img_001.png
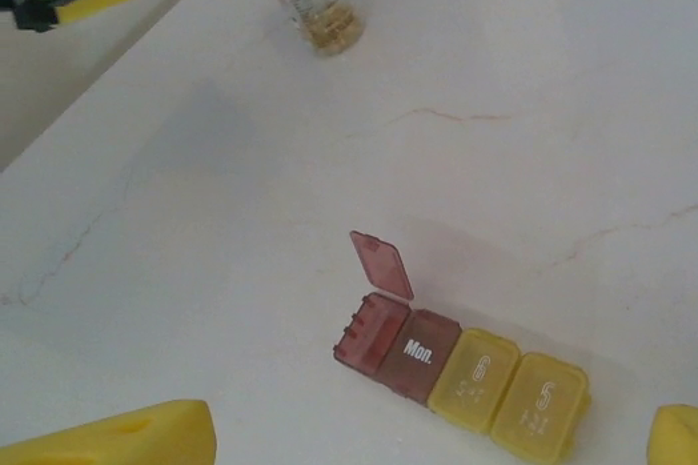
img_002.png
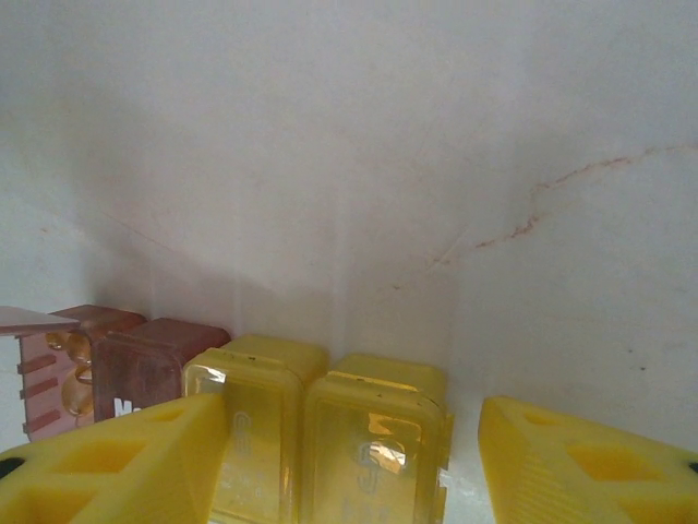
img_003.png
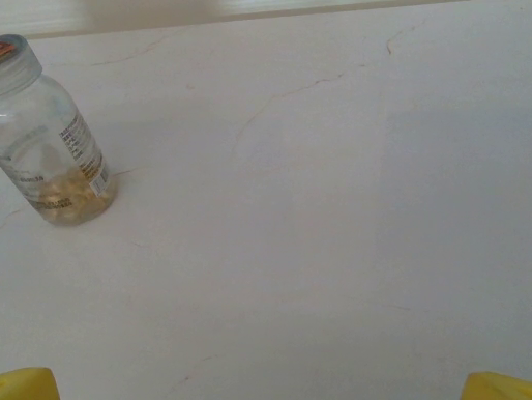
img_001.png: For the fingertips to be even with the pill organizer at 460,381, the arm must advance 0.102 m.
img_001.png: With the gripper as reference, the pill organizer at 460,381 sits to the right.
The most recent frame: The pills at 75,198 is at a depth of 0.232 m.
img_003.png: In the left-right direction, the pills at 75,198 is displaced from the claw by 0.105 m left.
